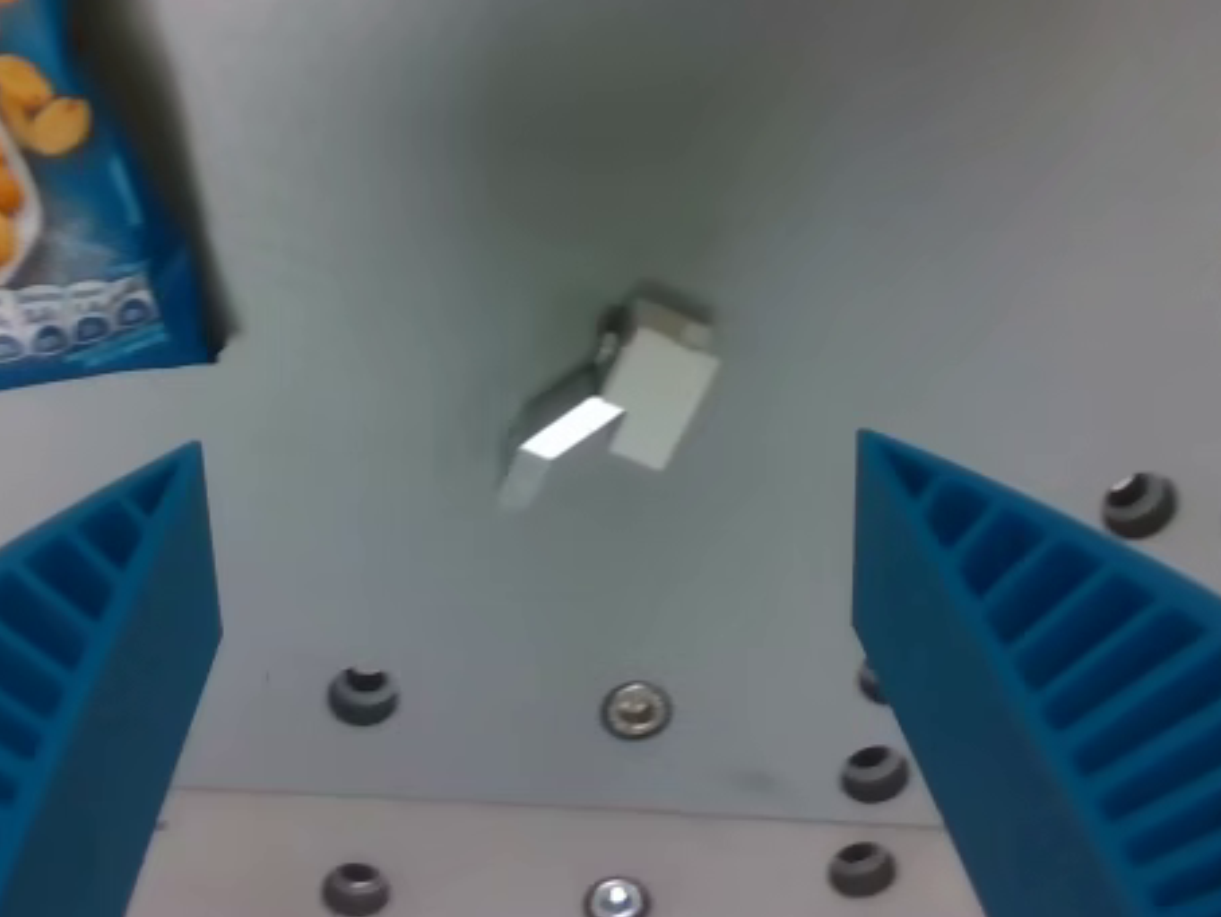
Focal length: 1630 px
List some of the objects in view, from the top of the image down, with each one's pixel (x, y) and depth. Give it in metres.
small metal object: [611, 329], 0.375 m
small white block: [660, 377], 0.356 m
small white block: [590, 415], 0.362 m
small metal object: [1144, 504], 0.398 m
small metal object: [359, 697], 0.412 m
small metal object: [636, 711], 0.416 m
small metal object: [878, 773], 0.425 m
small metal object: [861, 869], 0.435 m

